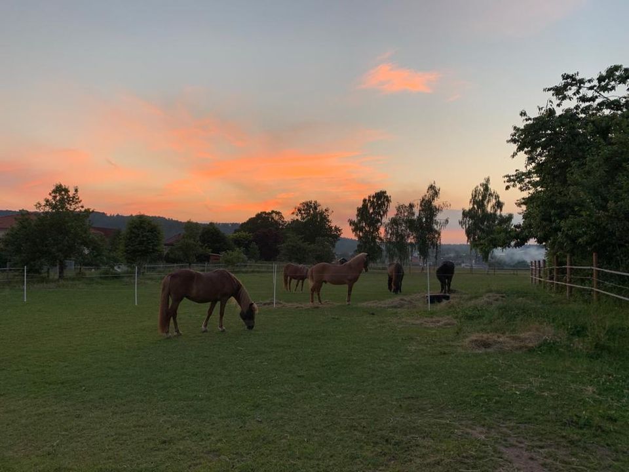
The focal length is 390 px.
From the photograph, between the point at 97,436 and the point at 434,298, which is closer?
the point at 97,436

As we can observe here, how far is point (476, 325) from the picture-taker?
871cm

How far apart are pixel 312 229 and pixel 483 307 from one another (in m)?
68.2

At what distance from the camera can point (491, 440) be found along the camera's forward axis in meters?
3.39

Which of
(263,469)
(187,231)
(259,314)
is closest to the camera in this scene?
(263,469)

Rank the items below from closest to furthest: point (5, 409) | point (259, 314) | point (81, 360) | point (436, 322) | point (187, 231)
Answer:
point (5, 409) → point (81, 360) → point (436, 322) → point (259, 314) → point (187, 231)

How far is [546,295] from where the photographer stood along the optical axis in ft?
43.2

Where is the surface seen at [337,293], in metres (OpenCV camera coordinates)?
(1.07, 2.71, 18.61)

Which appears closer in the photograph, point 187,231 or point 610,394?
point 610,394

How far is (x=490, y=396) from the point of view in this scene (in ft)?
14.5

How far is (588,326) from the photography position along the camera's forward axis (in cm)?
732

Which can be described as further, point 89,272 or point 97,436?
point 89,272

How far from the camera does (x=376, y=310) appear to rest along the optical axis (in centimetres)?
1241

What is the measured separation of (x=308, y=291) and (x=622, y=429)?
17.9 m

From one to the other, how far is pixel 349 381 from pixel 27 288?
21916mm

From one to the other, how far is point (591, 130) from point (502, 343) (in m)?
8.44

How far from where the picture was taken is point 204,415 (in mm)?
4066

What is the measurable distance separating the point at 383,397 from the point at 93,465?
290 cm

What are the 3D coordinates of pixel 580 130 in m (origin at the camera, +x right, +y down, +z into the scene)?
(8.73, -3.45, 12.91)

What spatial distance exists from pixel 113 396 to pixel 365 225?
53.7 metres

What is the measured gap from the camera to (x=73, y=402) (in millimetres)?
4551

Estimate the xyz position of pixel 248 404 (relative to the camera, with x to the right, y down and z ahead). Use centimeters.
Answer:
(-73, 187, 436)

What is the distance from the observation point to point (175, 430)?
3721mm
